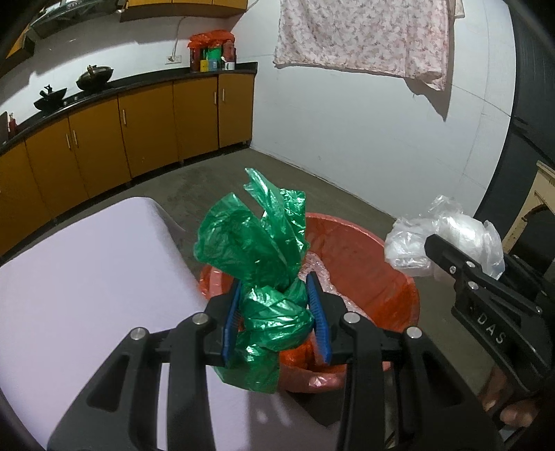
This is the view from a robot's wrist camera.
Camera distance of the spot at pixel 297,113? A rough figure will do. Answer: around 144 cm
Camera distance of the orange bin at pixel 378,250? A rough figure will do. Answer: around 32 cm
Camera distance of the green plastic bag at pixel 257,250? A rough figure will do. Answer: around 10 cm
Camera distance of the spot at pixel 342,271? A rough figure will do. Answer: around 38 cm
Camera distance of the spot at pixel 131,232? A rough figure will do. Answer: around 29 cm
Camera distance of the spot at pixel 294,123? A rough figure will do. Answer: around 150 cm
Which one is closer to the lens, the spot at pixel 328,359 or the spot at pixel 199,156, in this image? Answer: the spot at pixel 328,359
